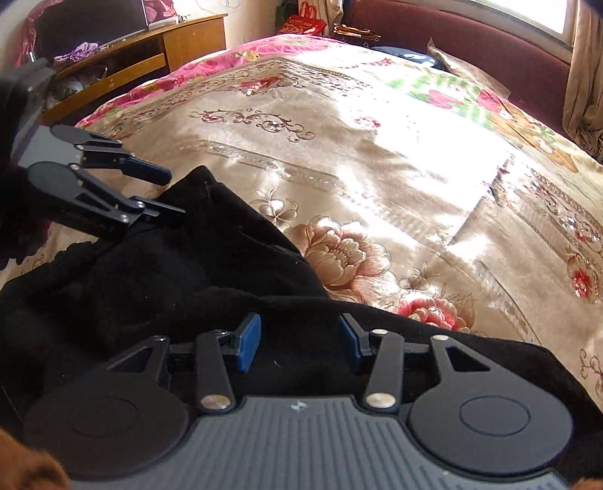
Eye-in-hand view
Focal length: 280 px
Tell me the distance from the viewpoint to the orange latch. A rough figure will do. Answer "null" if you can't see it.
null

